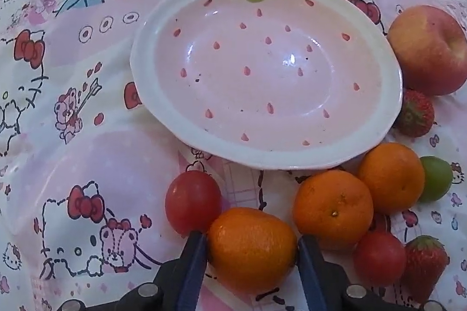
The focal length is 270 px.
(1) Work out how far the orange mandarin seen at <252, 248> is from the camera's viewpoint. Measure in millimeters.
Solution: About 105 millimeters
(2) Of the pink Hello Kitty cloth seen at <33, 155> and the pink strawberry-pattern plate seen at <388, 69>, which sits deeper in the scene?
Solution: The pink strawberry-pattern plate
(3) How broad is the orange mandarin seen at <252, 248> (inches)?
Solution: About 1.5 inches
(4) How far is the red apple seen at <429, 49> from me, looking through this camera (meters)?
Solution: About 0.151 meters
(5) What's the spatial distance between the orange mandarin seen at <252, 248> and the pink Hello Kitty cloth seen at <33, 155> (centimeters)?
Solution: About 16.0 centimeters
